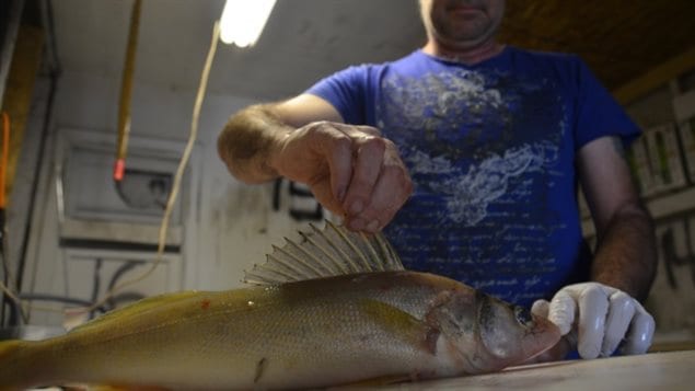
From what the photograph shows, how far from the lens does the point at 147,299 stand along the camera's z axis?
2.38 ft

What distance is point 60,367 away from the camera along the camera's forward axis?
2.16 ft

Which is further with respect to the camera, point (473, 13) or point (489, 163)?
point (473, 13)

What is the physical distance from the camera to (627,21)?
7.61 feet

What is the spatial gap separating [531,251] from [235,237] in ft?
8.18

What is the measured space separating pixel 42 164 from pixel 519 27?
2.53 meters

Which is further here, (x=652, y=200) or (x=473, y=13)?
(x=652, y=200)

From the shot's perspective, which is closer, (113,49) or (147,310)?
(147,310)

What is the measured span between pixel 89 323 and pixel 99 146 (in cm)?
280

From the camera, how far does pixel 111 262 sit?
3.10 meters

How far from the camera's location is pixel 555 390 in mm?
408

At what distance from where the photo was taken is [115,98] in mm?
3322

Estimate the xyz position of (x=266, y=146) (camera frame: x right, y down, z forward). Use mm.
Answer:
(-144, -88, 1012)

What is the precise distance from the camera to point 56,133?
315cm

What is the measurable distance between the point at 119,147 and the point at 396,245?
172 cm

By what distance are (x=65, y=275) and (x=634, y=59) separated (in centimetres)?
303

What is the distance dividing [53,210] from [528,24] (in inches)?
100

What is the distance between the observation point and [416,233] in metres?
1.18

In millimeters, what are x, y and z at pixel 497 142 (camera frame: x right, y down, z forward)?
(331, -116, 1253)

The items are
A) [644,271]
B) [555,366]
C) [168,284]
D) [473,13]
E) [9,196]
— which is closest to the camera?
[555,366]

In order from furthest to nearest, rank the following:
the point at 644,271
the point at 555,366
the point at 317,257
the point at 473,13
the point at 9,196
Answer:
the point at 9,196, the point at 473,13, the point at 644,271, the point at 317,257, the point at 555,366

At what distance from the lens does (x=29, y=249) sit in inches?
116

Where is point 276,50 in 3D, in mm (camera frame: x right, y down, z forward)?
(-386, -784, 3082)
